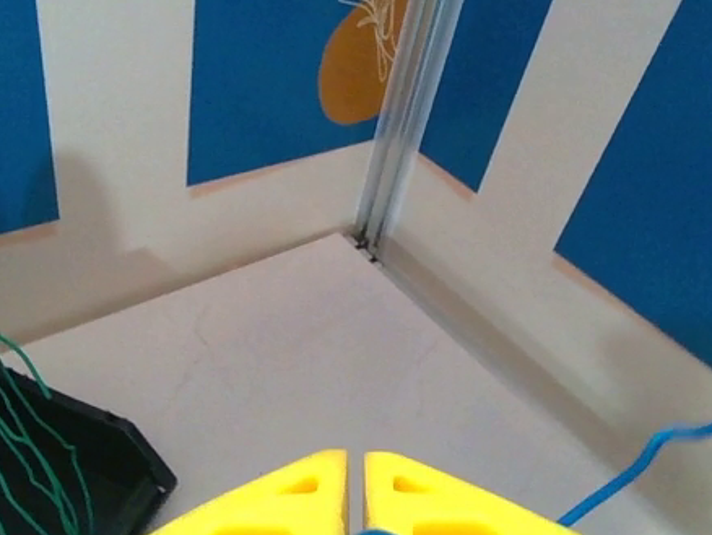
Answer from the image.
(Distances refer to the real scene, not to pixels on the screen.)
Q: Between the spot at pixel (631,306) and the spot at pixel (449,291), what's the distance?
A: The distance is about 237 mm.
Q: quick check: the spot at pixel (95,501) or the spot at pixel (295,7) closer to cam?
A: The spot at pixel (95,501) sits closer.
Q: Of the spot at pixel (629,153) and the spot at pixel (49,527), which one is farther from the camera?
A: I think the spot at pixel (629,153).
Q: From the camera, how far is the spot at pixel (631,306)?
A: It's about 629 mm away.
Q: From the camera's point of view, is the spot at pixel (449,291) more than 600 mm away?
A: Yes
